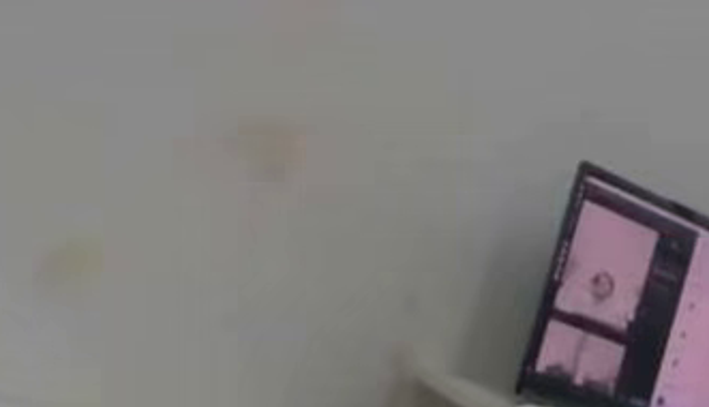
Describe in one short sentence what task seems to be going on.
No task is evident, as the view shows mostly a blank pale surface and part of a lit display.
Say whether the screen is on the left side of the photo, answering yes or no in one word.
No
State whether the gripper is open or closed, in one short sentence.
It isn't possible to tell, because no gripper fingers are clearly visible.
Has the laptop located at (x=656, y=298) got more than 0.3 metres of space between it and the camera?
Yes
